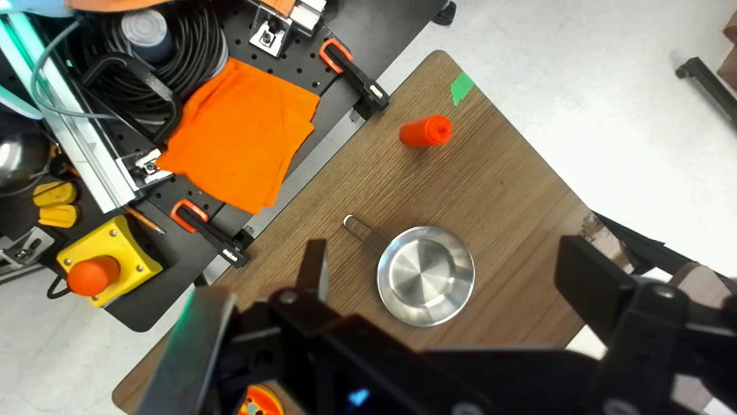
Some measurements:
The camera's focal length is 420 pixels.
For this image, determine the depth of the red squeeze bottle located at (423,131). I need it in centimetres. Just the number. 48.7
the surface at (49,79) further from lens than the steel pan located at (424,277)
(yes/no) No
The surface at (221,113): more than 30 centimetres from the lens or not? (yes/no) Yes
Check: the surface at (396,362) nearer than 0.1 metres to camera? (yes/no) Yes
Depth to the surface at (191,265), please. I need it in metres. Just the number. 0.530
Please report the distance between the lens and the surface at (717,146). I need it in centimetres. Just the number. 152.5
